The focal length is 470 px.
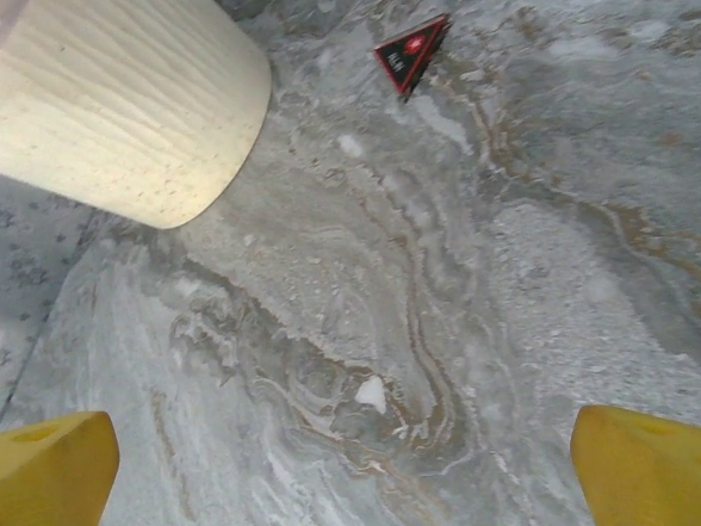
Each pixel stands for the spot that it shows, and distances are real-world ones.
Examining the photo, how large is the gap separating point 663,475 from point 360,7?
0.413 m

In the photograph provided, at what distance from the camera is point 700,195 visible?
0.195m

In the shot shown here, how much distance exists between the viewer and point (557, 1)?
0.891 feet

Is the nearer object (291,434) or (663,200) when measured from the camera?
(663,200)

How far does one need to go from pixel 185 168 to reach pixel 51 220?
14.35 inches

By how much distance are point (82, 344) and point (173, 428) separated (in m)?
0.220

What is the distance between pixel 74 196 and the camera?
1.301ft

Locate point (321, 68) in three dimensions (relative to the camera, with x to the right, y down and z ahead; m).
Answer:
(-0.025, -0.168, 0.399)

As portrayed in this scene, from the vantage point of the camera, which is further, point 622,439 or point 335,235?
point 335,235

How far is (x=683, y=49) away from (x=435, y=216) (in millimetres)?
140

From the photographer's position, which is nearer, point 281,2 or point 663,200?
point 663,200

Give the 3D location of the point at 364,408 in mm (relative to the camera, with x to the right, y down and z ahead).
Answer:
(8, 81, 260)

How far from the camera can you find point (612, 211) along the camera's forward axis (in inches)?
8.43

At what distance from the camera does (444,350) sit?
9.54 inches

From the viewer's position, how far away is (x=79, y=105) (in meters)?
0.316

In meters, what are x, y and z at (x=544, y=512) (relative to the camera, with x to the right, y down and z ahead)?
(0.079, 0.102, 0.191)

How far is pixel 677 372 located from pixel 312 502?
19.0 cm

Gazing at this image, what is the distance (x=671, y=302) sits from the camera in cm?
18.9

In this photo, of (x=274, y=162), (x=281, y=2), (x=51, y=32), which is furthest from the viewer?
(x=281, y=2)

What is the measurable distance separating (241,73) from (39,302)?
0.465 m

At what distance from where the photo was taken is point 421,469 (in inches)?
8.99

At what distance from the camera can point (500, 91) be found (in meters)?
0.275

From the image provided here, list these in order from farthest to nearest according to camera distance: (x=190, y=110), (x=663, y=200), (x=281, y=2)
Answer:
(x=281, y=2), (x=190, y=110), (x=663, y=200)
